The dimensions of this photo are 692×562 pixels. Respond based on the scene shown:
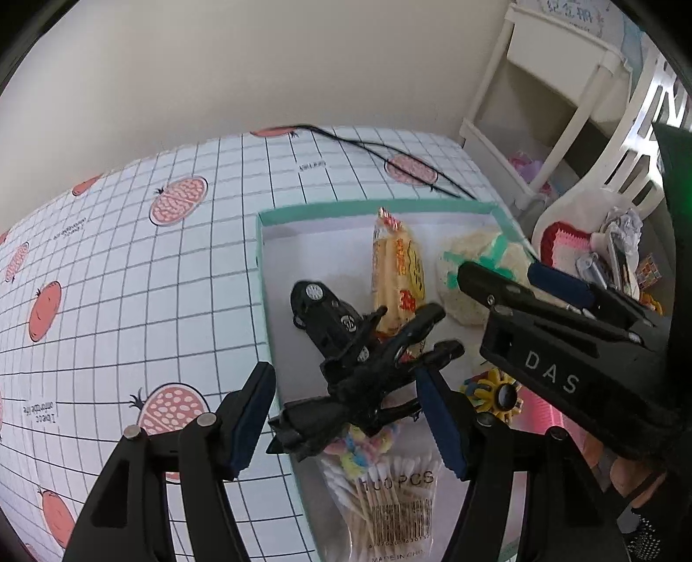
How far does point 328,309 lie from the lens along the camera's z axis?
154 millimetres

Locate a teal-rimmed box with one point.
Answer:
[376,207]

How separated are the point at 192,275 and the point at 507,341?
203mm

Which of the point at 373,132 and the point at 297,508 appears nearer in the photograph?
the point at 297,508

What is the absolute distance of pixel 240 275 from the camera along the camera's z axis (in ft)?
0.613

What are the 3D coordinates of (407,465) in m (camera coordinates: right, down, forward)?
(0.035, 0.101, 0.121)

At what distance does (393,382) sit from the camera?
0.123 metres

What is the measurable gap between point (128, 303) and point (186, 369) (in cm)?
8.0

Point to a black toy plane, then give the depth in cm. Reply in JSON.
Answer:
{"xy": [345, 390], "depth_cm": 11.2}

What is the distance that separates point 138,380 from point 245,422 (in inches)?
5.37

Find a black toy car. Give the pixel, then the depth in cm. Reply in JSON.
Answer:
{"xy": [321, 312], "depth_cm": 15.6}

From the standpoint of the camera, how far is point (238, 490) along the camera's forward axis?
118 millimetres

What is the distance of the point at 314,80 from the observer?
296 mm

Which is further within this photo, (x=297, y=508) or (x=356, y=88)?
(x=356, y=88)

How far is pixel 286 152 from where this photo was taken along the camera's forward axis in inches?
10.54

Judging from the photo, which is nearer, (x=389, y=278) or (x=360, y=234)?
(x=389, y=278)

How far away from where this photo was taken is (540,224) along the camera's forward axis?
260 millimetres

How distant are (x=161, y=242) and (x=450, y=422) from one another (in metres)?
0.240

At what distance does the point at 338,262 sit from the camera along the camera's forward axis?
0.210 metres

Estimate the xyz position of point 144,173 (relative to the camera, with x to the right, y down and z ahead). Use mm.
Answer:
(-237, -133, 236)
